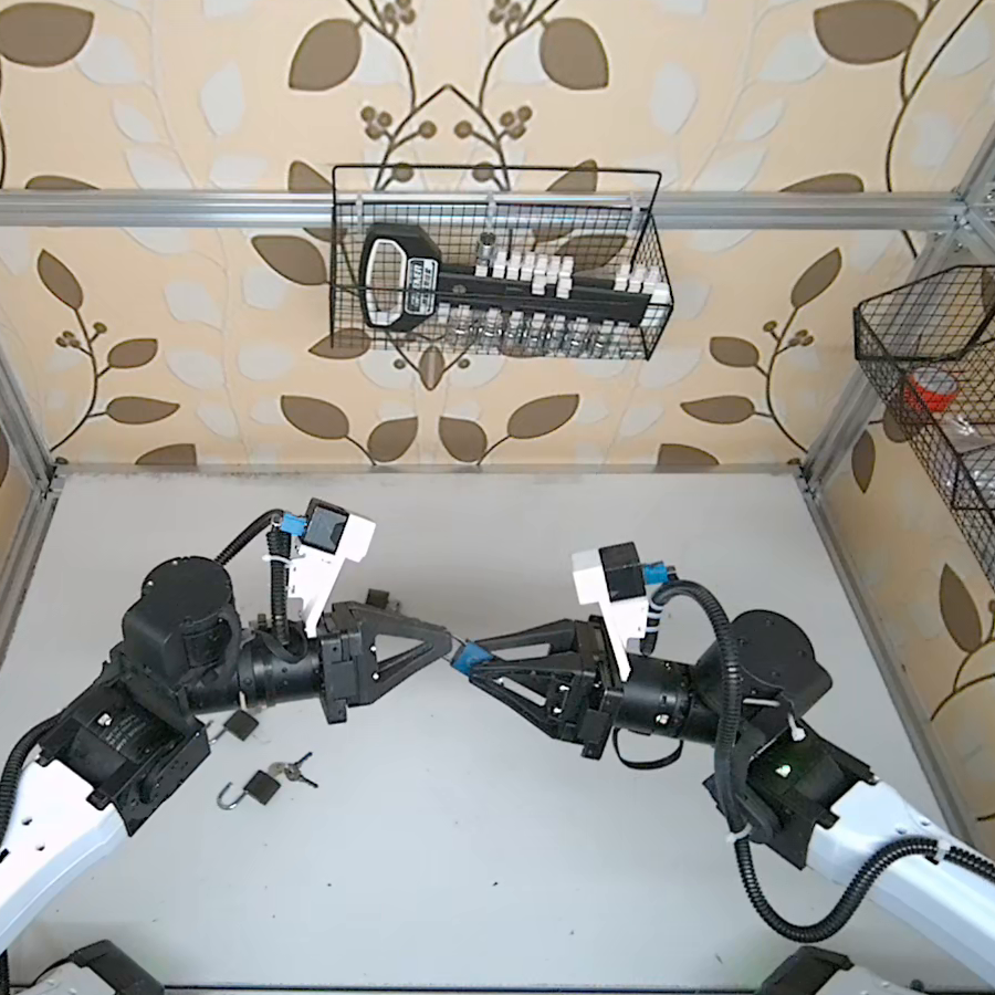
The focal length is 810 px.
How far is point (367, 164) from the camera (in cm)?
91.5
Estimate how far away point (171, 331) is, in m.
1.082
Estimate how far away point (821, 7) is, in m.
0.793
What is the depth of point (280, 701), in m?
0.564
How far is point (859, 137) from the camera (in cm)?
88.8
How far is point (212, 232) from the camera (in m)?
0.978
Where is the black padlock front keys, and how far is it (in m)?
(263, 786), 0.915 m
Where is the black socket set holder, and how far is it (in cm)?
(406, 280), 85.8 cm
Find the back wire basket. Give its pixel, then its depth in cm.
(427, 262), 84.0 cm
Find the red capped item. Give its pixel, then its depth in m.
(923, 387), 0.883 m
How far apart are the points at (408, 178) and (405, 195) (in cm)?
1.9
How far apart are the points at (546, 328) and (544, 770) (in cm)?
49.2
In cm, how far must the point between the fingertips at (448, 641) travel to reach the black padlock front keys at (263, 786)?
40.9
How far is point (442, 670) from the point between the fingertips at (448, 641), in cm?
2.2
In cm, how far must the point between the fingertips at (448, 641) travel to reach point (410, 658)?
3.1
